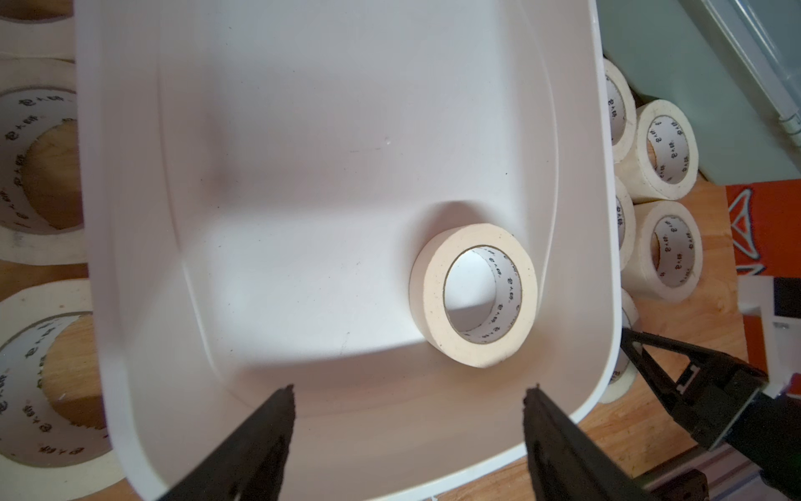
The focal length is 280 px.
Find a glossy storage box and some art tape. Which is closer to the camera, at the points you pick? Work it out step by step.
Glossy storage box: at (303, 173), depth ~ 23.7 cm
Art tape: at (474, 295), depth ~ 28.1 cm
Compare the depths: 23.7 < 28.1
Closer: glossy storage box
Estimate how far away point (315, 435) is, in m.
0.196
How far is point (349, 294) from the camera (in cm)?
24.2
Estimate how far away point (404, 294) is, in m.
0.258
